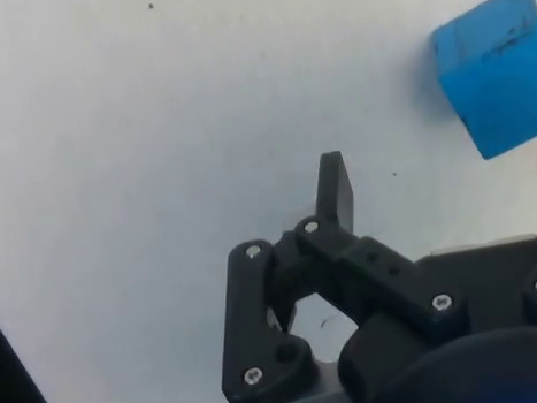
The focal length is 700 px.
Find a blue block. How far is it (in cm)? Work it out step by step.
Pixel: (504, 80)
Edges: (472, 11), (535, 136)
Size in the image = √((535 - 472)² + (136 - 11)²) = 140 px
Actual size ≈ 6.6 cm
Depth = focal length × actual size / size in the image = 700 × 6.6 / 140 = 33.0 cm
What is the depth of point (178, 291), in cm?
45.6
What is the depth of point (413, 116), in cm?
37.0
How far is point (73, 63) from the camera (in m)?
0.360
